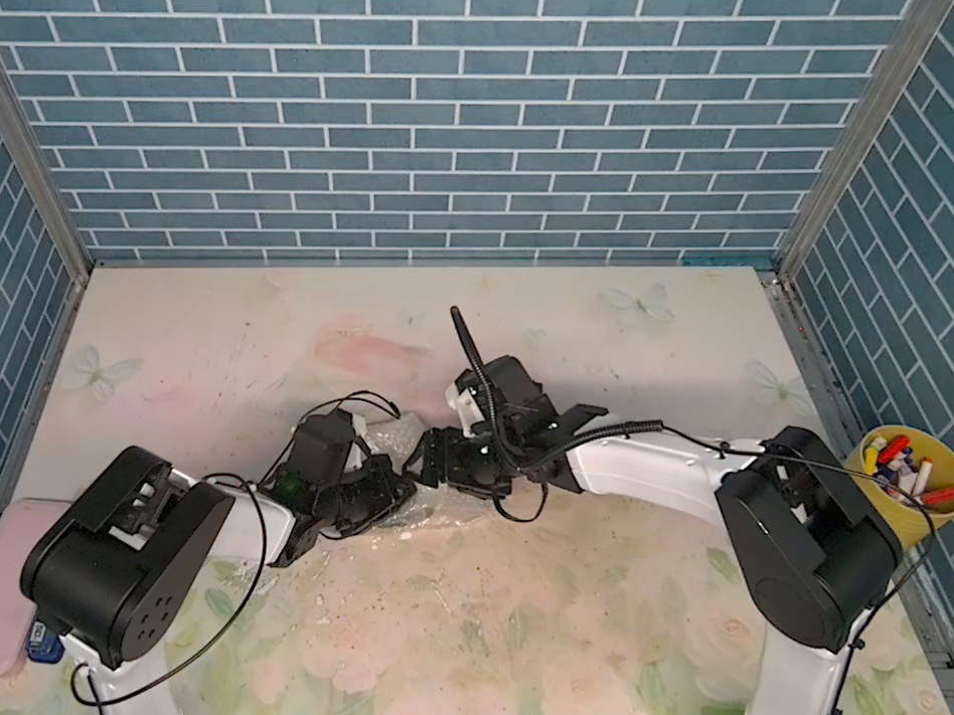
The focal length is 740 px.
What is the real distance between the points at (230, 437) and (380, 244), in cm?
42.1
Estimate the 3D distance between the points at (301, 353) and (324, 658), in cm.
44.0
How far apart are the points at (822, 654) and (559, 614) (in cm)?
38.3
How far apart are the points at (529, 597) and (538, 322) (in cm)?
43.6
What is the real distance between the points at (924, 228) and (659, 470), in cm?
62.6
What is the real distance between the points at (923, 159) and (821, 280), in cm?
27.9
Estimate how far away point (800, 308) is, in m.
1.245
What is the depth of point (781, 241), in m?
1.253
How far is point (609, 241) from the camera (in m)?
1.243
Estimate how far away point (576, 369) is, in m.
1.109
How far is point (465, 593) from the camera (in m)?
0.887
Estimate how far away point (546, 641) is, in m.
0.854
